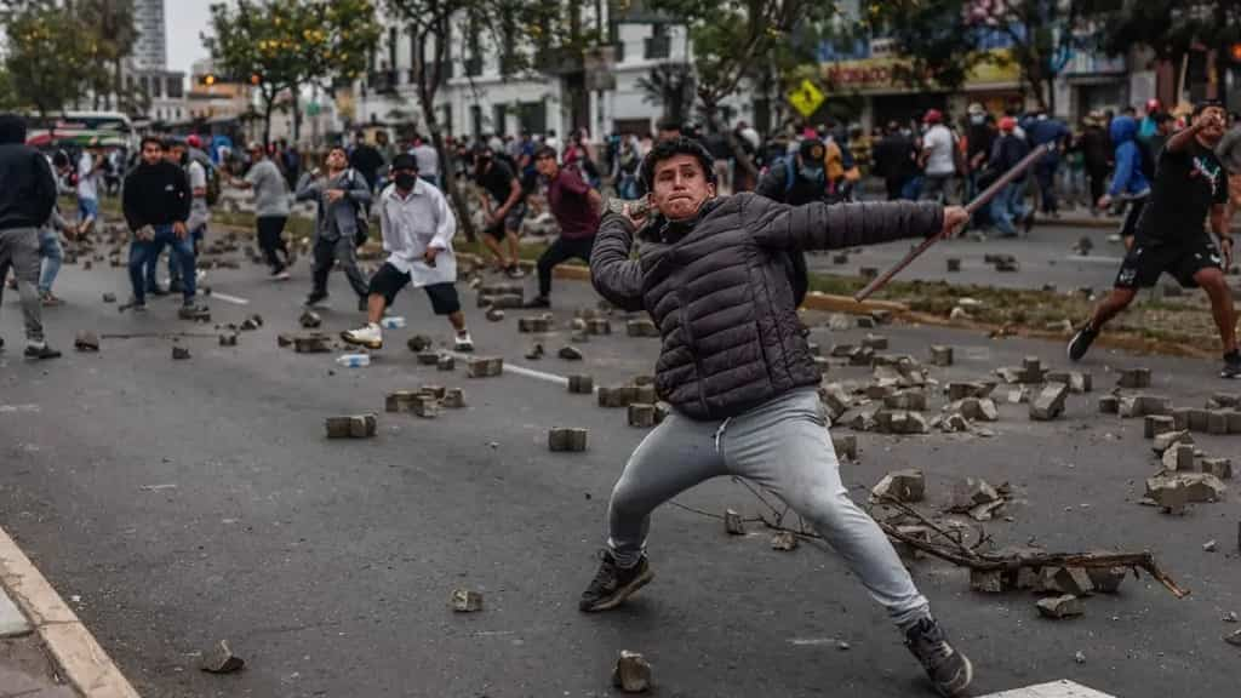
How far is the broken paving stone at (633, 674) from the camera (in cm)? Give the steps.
Opposite edges: (631, 651), (631, 694)
Actual span ≈ 12.6 cm
Apparent span = 694 − 651 = 43 px
Focal length ≈ 1740 px
Distance from the camera = focal length × actual span / apparent span = 1740 × 12.6 / 43 = 509.9 cm
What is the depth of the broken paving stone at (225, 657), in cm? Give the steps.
Opposite edges: (200, 662), (245, 662)
Actual span ≈ 13.7 cm
Apparent span = 245 − 200 = 45 px
Distance from the camera = focal length × actual span / apparent span = 1740 × 13.7 / 45 = 529.7 cm
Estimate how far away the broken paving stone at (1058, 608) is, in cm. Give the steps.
Opposite edges: (1036, 610), (1081, 603)
Actual span ≈ 15.1 cm
Apparent span = √((1081 − 1036)² + (610 − 603)²) = 46 px
Distance from the camera = focal length × actual span / apparent span = 1740 × 15.1 / 46 = 571.2 cm
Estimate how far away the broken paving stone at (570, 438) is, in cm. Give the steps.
Opposite edges: (547, 439), (588, 440)
Actual span ≈ 21.0 cm
Apparent span = √((588 − 547)² + (440 − 439)²) = 41 px
Distance from the camera = focal length × actual span / apparent span = 1740 × 21.0 / 41 = 891.2 cm
